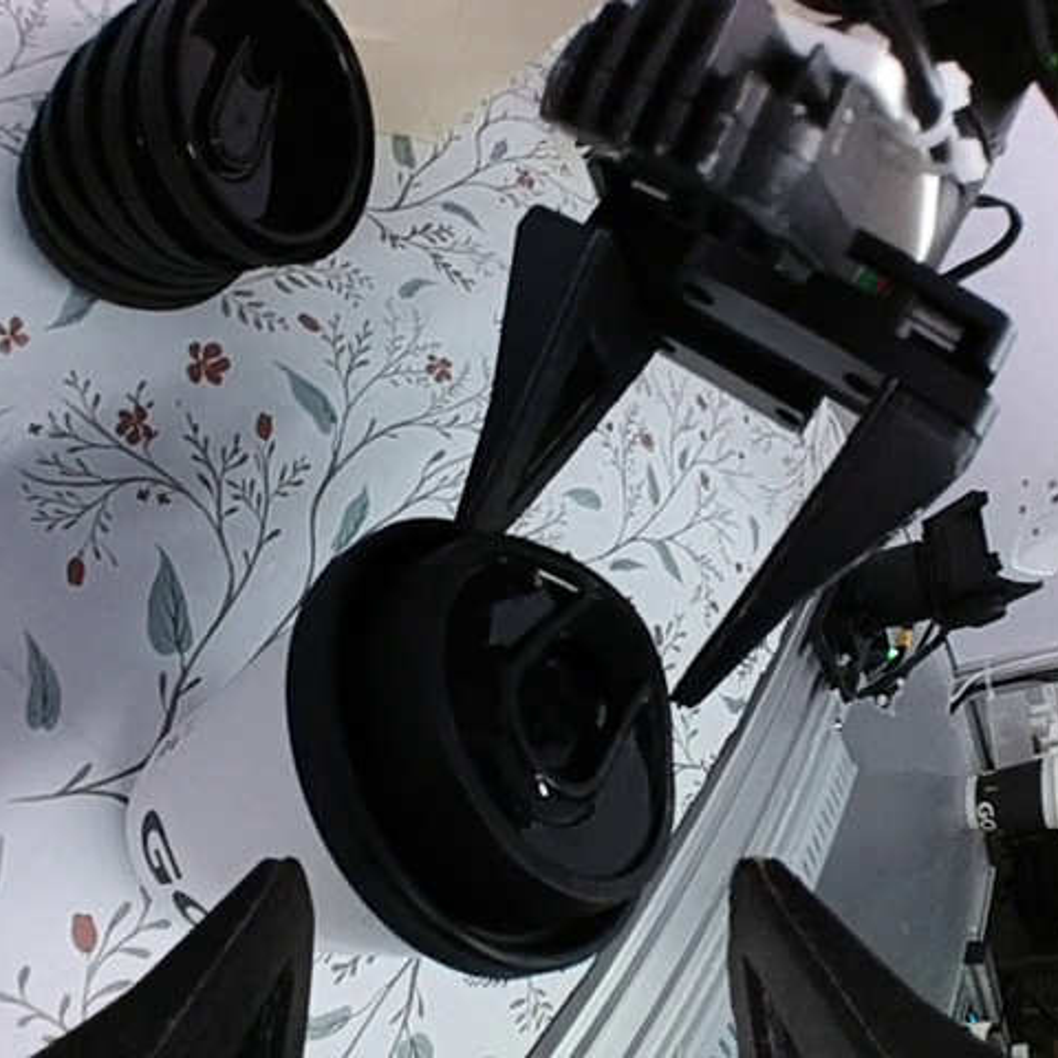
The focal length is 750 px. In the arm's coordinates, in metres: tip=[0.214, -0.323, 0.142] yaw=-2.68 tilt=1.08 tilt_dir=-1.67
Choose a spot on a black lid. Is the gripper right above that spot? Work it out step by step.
Black lid: pixel (483, 715)
Going straight down, the gripper lands at: (491, 895)
Offset right in the image ≈ -0.003 m
Offset up in the image ≈ 0.026 m
Image right, in the arm's axes = (cos(yaw), sin(yaw)) = (cos(-2.68), sin(-2.68)) = (-0.895, -0.445)
Image up, in the arm's axes = (-sin(yaw), cos(yaw)) = (0.445, -0.895)
Move = offset right × image right + offset up × image up = -0.003 × (-0.895, -0.445) + 0.026 × (0.445, -0.895) = (0.014, -0.022) m
Goal = tip + move = (0.214, -0.323) + (0.014, -0.022) = (0.228, -0.345) m
Length of the move = √(0.014² + (-0.022)²) = 0.026 m
Lined up (within 0.02 m)? 0.026 ≥ 0.02, so no
